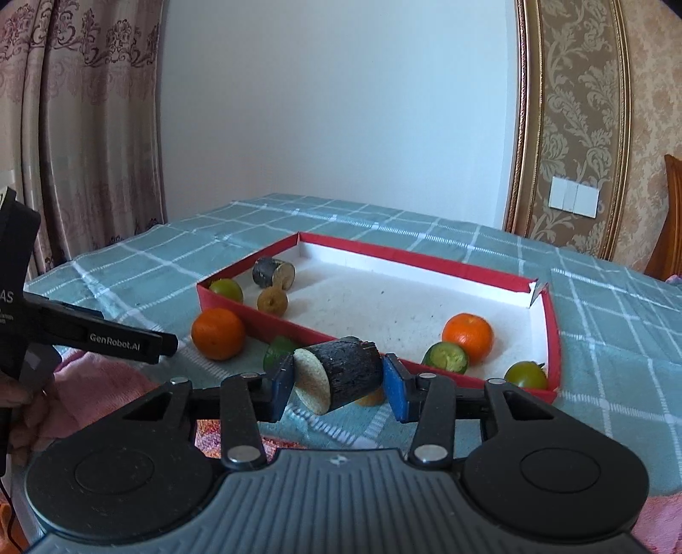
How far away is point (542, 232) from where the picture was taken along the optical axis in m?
0.754

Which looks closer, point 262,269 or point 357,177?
point 262,269

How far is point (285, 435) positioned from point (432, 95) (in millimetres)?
903

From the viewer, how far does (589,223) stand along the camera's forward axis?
0.700 m

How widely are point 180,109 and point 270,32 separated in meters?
0.421

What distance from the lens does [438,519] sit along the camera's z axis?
0.038 m

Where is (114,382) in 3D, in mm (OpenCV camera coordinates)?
(-164, 72, 183)

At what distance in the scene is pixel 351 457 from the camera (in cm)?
5.5

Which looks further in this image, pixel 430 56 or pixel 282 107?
pixel 282 107

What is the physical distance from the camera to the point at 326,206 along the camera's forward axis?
705mm

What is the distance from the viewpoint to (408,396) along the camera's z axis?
0.305 feet

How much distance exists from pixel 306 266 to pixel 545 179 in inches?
28.32

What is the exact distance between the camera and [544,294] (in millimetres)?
285

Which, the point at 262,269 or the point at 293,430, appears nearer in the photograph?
the point at 293,430

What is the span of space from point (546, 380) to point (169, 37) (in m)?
1.413

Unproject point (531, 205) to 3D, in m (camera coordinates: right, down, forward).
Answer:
(0.526, -0.215, 0.733)

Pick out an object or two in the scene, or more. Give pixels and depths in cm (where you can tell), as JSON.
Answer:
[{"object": "brown fruit", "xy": [272, 301], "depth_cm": 27.7}, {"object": "red tray", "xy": [552, 337], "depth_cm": 22.3}, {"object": "checked tablecloth", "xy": [618, 333]}, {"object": "dark cut cylinder", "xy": [345, 375], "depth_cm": 12.2}]

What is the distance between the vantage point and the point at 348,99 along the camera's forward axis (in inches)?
32.21
